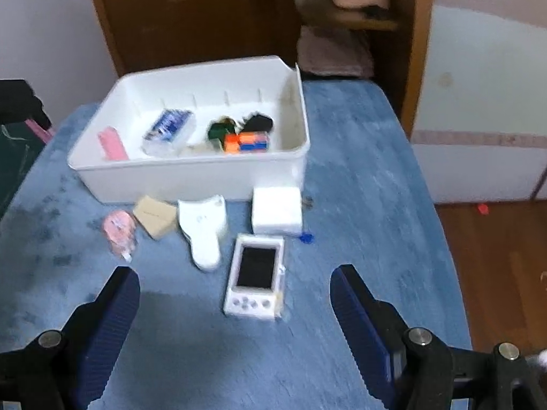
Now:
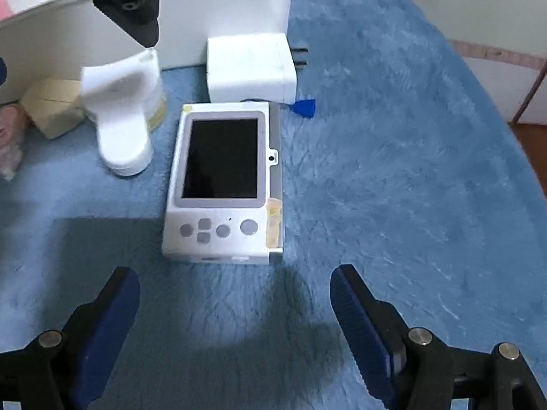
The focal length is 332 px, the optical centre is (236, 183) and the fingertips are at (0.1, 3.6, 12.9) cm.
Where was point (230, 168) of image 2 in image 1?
[260, 273]
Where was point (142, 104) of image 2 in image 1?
[215, 231]
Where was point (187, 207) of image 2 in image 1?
[237, 291]
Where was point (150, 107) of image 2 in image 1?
[220, 233]
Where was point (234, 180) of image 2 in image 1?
[261, 279]
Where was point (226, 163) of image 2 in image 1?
[258, 270]
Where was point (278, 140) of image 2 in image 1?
[286, 259]
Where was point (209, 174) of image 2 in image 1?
[249, 275]
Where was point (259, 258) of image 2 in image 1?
[270, 318]
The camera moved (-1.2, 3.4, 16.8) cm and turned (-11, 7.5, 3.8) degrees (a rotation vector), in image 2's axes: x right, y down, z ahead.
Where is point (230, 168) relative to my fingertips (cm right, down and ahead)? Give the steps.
Match in image 1: (260, 273)
Lens distortion: too large to triangulate
Estimated depth ≈ 16.2 cm
Right of the camera = (x - centre x) × depth / focal length = (230 - 236) × 16.2 / 332 = -0.3 cm
Down from the camera = (y - centre y) × depth / focal length = (168 - 183) × 16.2 / 332 = -0.7 cm
Offset = (right, down, depth) - fingertips = (-0.3, -0.7, 16.2) - (0.1, 3.6, 12.9) = (-0.4, -4.3, 3.3) cm
Would the fingertips close on that exact spot? no
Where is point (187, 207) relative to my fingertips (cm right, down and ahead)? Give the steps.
Match in image 1: (237, 291)
Lens distortion: too large to triangulate
Estimated depth ≈ 15.4 cm
Right of the camera = (x - centre x) × depth / focal length = (187 - 236) × 15.4 / 332 = -2.3 cm
Down from the camera = (y - centre y) × depth / focal length = (207 - 183) × 15.4 / 332 = 1.1 cm
Offset = (right, down, depth) - fingertips = (-2.3, 1.1, 15.4) - (0.1, 3.6, 12.9) = (-2.4, -2.5, 2.5) cm
Would the fingertips close on that exact spot? no
